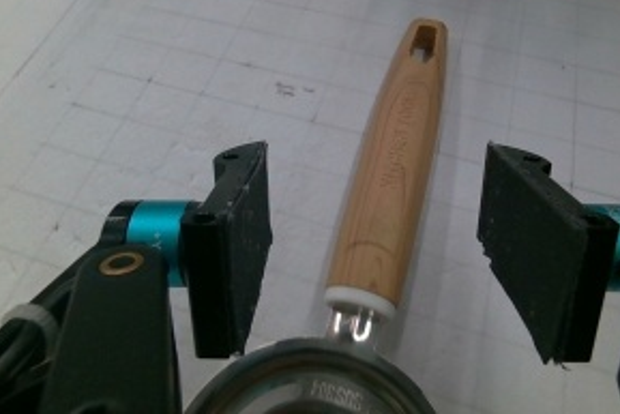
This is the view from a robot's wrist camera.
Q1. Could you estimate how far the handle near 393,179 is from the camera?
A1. That's 14 cm.

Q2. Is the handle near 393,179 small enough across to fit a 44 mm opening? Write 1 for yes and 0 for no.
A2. 1

